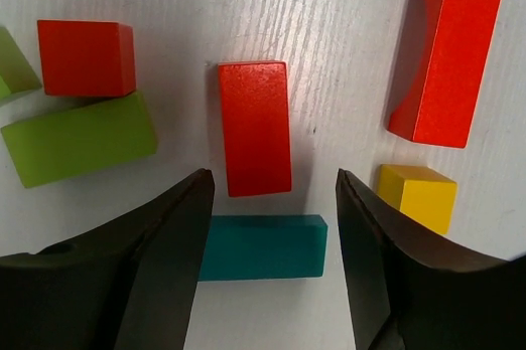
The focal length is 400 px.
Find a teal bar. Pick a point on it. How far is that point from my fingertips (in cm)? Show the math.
Where the fingertips would meet: at (273, 179), depth: about 14.9 cm
Teal bar: at (262, 246), depth: about 17.1 cm
Ahead = object depth - fingertip depth = 17.1 - 14.9 = 2.2 cm
Right of the fingertips: about -0.6 cm
Down from the fingertips: about 3.2 cm
Total distance = sqrt(ahead^2 + right^2 + down^2) = sqrt(2.2^2 + (-0.6)^2 + 3.2^2) = 3.9 cm
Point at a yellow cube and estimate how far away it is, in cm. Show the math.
Position in the image: (418, 197)
Opposite edges: (378, 171), (452, 211)
Size in pixels = sqrt((452 - 378)^2 + (211 - 171)^2) = 84 px
Real size: about 3.6 cm
Distance = focal length * real size / size in pixels = 400 * 3.6 / 84 = 17.1 cm
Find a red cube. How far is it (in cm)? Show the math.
Position in the image: (85, 57)
Opposite edges: (86, 21), (86, 97)
Size in pixels = 97 - 21 = 76 px
Real size: about 2.5 cm
Distance = focal length * real size / size in pixels = 400 * 2.5 / 76 = 13.2 cm
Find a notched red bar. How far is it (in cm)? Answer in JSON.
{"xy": [448, 48], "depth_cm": 15.3}
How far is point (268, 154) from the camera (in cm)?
14.9
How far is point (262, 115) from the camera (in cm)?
14.6
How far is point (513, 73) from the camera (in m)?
0.188
